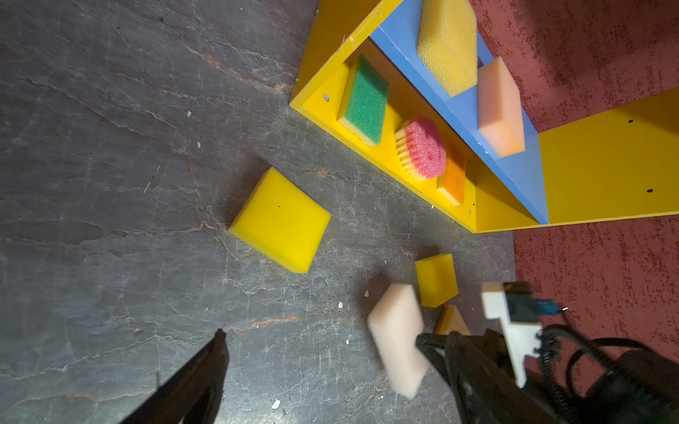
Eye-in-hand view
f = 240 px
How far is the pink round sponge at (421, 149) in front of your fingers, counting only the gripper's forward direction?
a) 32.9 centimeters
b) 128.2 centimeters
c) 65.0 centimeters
a
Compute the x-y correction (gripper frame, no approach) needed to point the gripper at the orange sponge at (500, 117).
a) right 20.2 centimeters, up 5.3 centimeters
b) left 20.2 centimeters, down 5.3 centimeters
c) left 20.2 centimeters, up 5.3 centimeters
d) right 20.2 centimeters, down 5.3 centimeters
a
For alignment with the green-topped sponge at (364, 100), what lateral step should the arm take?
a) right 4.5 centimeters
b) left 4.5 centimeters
a
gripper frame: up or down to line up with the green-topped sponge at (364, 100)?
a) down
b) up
b
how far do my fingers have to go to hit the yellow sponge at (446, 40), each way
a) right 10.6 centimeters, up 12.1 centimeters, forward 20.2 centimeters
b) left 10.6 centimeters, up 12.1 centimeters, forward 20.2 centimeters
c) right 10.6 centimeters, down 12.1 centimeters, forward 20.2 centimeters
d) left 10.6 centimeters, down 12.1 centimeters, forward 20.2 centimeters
a
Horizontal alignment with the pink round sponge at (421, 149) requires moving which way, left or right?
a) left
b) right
b
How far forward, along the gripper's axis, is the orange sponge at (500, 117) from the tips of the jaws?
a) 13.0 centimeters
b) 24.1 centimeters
b
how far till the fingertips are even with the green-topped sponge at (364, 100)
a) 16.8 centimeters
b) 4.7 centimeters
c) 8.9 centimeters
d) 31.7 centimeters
d
